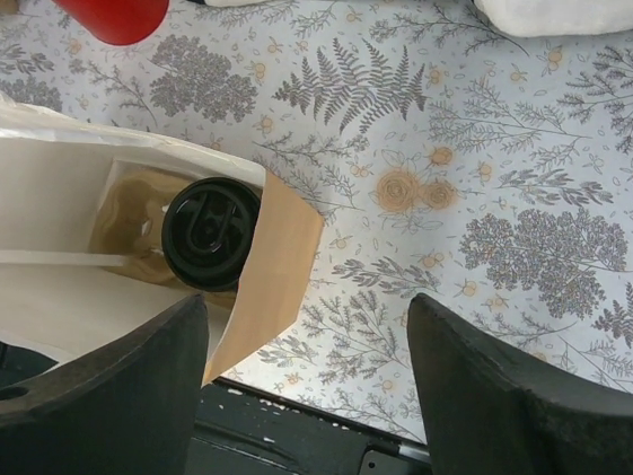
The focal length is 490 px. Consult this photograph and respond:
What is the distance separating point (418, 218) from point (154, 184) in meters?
0.27

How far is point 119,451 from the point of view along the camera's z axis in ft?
0.27

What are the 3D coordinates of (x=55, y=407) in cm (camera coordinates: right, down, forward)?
(-3.6, 2.4, 6.6)

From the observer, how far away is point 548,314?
0.48 metres

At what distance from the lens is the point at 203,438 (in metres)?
0.51

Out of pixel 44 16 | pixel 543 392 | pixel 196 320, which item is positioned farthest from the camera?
pixel 44 16

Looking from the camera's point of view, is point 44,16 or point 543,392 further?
point 44,16

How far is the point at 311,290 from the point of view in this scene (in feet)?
1.66

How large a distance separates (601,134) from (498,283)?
0.579ft

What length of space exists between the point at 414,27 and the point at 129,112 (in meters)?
0.32

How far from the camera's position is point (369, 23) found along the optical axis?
512mm

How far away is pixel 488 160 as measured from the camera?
0.49m

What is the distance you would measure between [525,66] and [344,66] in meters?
0.18

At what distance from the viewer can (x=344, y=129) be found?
509 mm

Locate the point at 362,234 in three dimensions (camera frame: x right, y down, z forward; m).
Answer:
(0.047, -0.003, 0.502)

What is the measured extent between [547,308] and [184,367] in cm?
44.0

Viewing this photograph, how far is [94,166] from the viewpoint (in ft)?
1.49

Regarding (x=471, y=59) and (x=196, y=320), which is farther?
(x=471, y=59)

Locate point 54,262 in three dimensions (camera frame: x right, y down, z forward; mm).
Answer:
(-227, 22, 416)

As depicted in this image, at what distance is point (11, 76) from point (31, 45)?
1.65 inches

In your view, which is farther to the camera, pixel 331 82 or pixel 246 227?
pixel 331 82

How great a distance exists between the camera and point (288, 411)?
0.50 m

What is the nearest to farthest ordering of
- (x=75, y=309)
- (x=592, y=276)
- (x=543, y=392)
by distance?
(x=543, y=392)
(x=75, y=309)
(x=592, y=276)
